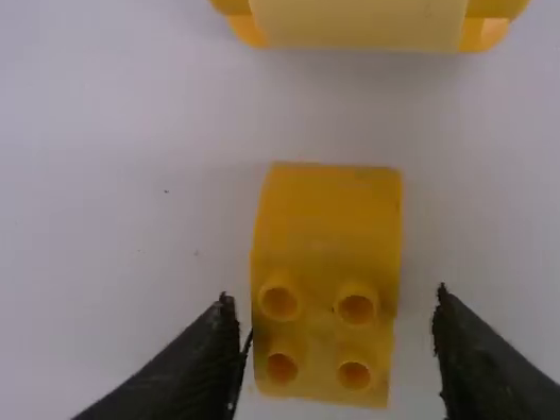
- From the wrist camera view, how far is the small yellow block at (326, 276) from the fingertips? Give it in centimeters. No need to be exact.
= 2
